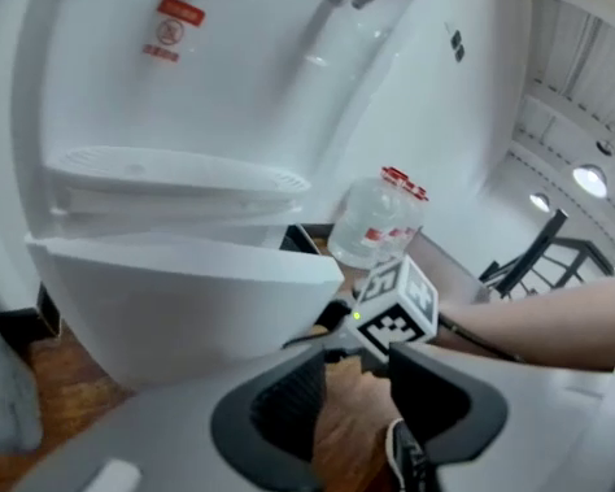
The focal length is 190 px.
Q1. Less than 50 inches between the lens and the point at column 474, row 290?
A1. no

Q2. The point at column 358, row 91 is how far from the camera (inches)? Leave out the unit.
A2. 6.8

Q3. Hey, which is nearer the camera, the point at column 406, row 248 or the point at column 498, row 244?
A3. point at column 406, row 248

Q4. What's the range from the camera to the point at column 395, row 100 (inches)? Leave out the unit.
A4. 28.1

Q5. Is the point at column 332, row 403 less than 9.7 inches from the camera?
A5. no

